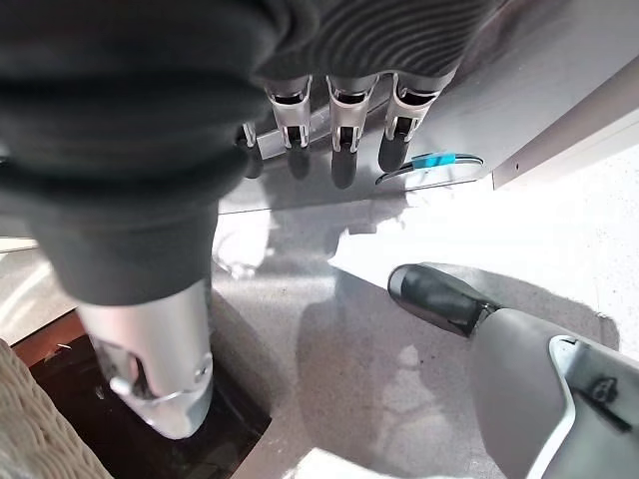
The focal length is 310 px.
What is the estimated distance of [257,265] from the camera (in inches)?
24.31

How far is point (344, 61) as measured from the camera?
0.071 metres

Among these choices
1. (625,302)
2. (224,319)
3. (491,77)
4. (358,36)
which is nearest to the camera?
(358,36)

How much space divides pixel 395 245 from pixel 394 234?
0.80 inches

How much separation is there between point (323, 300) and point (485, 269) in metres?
0.265

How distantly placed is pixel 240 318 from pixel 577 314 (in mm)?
553

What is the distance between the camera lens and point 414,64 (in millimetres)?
75

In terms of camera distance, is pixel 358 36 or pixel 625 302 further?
pixel 625 302

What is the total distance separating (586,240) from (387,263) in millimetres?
278

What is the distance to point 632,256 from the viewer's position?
43.5 cm

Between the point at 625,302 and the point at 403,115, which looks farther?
the point at 625,302

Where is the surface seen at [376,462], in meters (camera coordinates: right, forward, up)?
(0.123, 0.538, -0.354)

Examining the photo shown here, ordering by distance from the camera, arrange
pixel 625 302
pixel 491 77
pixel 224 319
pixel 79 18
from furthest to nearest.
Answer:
pixel 224 319 > pixel 625 302 > pixel 491 77 > pixel 79 18

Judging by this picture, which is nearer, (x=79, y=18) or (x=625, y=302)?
(x=79, y=18)

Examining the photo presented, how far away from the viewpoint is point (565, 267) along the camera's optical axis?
461mm

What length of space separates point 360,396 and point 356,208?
12.92 inches

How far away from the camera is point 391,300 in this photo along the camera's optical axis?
53.1 cm

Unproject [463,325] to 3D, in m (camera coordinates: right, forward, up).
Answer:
(0.225, 0.448, -0.101)

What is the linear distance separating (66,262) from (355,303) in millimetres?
519

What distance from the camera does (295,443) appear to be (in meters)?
0.587

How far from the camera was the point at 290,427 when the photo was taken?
1.934 ft

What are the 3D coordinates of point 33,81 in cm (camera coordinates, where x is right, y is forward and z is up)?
(-3.5, 4.1, 2.3)

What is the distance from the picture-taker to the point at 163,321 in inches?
2.69
